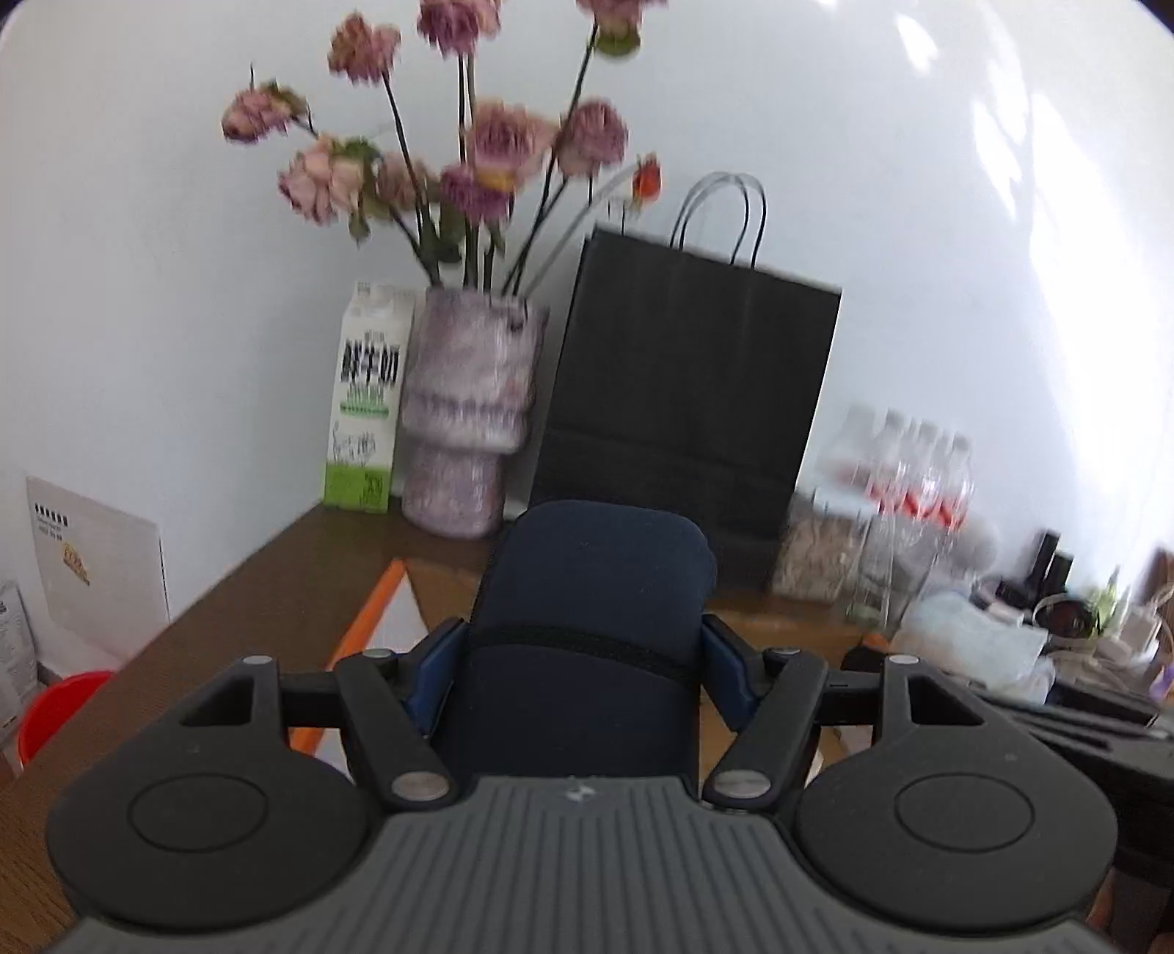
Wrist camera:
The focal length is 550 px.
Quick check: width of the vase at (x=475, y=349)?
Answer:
about 12.6 cm
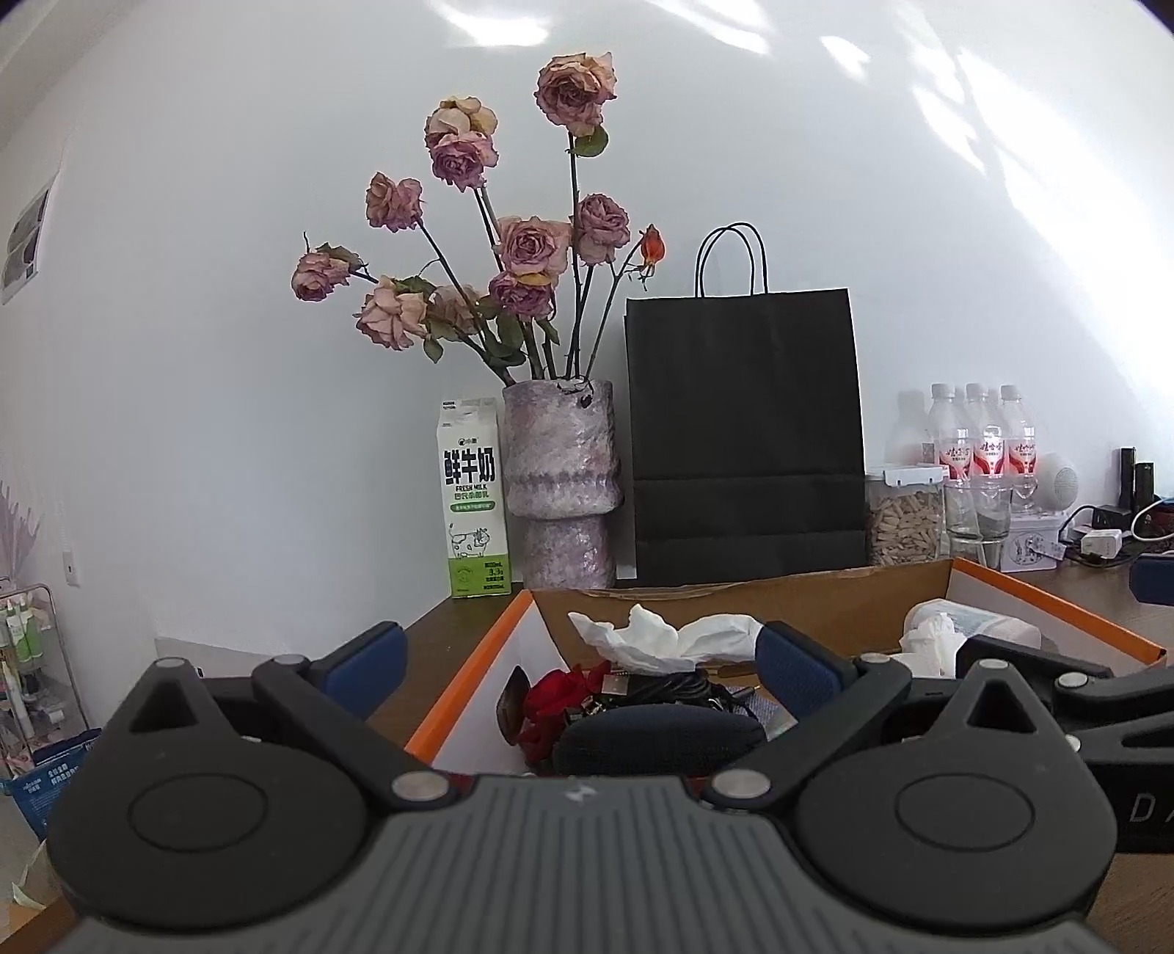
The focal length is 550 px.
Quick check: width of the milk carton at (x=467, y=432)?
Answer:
about 6.9 cm
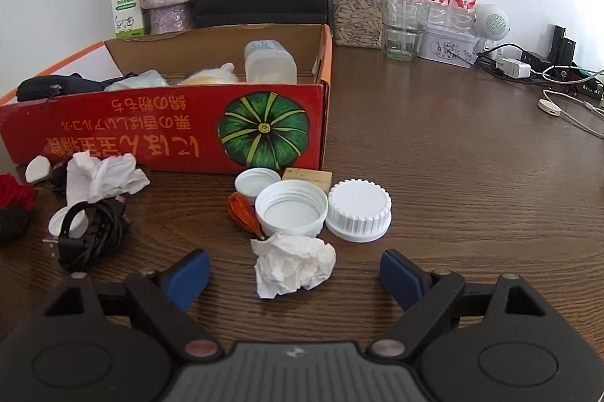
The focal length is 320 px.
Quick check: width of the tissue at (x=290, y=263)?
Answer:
about 2.6 cm
